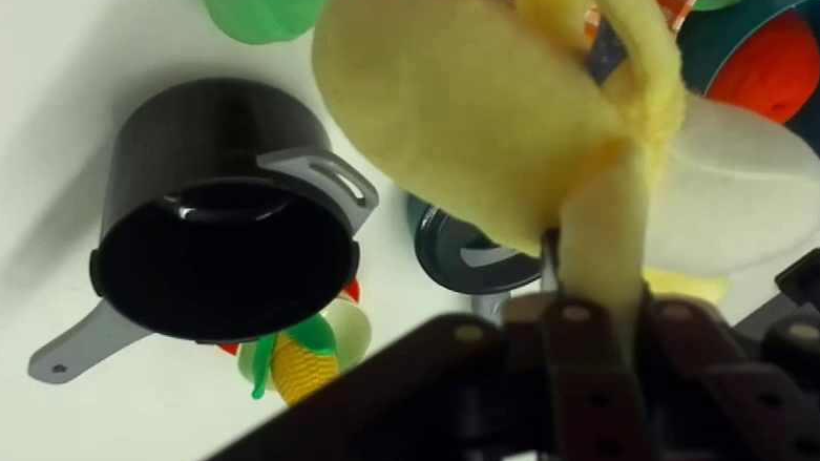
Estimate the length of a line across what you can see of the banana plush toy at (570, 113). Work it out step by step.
Real span ≈ 5.9 cm
Edges: (454, 216), (667, 28)
Apparent span = √((667 − 454)² + (216 − 28)²) = 284 px
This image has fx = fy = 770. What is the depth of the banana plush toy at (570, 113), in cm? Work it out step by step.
Distance from the camera = focal length × real span ÷ apparent span = 770 × 5.9 ÷ 284 = 16.0 cm
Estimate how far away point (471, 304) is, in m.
0.548
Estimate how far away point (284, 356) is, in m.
0.445
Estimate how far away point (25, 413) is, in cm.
49.9
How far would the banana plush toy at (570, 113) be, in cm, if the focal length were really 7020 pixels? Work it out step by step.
Distance from the camera = focal length × real span ÷ apparent span = 7020 × 5.9 ÷ 284 = 145.8 cm
